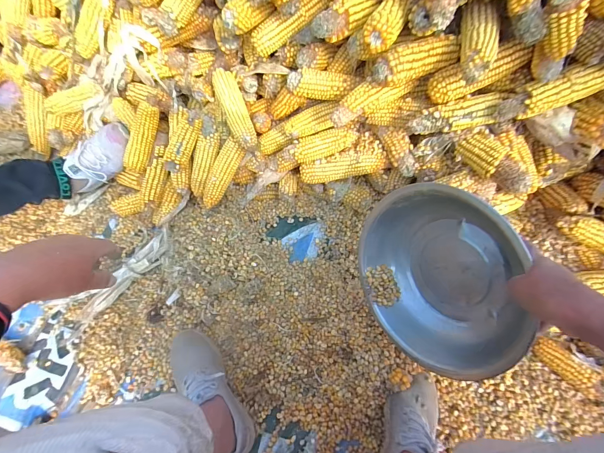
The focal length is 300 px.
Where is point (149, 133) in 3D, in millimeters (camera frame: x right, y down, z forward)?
(-343, -208, 667)

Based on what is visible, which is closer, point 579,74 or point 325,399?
point 579,74

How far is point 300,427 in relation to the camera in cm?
56.4

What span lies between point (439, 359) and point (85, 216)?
2.800 feet

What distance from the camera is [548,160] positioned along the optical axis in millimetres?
517

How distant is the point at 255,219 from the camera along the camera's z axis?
75.2cm

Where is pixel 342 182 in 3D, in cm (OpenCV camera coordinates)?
(9.2, -9.9, 66.8)

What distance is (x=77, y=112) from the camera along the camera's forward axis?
722 mm

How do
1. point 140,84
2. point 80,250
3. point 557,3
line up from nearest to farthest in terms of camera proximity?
point 80,250 < point 557,3 < point 140,84

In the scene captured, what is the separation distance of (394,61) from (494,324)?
1.365ft

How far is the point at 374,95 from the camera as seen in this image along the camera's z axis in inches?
19.68

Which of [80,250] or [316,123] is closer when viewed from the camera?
[80,250]

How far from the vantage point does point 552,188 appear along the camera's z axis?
22.96 inches

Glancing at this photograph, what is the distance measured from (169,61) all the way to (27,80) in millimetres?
440

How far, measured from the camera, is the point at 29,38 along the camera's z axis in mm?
762

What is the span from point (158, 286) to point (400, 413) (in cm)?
56.7

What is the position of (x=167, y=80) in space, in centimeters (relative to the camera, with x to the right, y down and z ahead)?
(-31.4, -34.1, 69.1)

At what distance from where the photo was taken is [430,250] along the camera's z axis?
1.676 feet

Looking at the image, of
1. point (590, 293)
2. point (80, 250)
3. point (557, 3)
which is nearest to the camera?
point (590, 293)

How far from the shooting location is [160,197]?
2.325 ft

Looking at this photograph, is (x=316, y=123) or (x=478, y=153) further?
(x=316, y=123)

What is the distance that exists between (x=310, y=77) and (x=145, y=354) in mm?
658

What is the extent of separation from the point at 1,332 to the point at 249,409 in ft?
1.52
